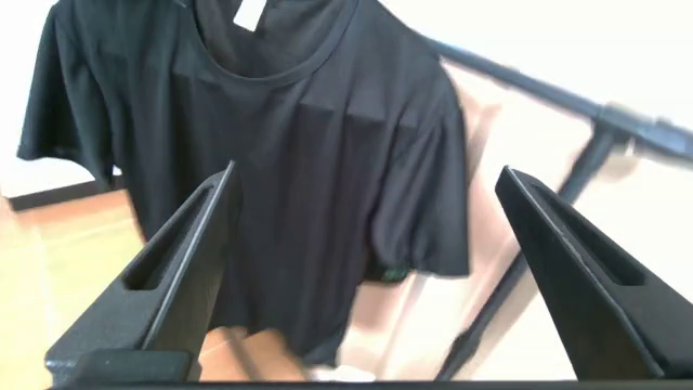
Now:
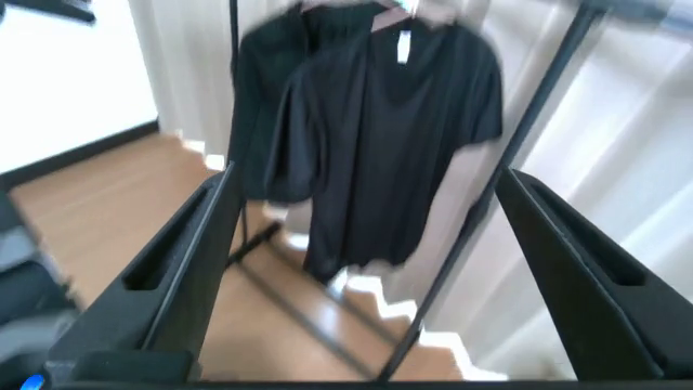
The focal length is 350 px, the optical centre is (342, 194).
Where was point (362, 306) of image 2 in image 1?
out of view
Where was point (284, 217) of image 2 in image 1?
hidden
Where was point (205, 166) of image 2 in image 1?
hidden
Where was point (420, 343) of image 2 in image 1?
out of view
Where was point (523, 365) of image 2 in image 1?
out of view
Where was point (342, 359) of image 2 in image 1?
out of view
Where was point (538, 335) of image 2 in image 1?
out of view
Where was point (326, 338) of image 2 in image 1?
out of view
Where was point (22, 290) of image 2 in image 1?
out of view
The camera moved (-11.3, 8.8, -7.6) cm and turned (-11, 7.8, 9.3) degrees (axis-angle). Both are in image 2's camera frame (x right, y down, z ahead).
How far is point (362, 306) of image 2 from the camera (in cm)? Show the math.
Same point in image 1: out of view, so can't triangulate
Estimated depth ≈ 127.6 cm
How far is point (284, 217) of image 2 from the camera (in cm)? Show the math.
Same point in image 1: hidden, so can't triangulate
Estimated depth ≈ 151.1 cm
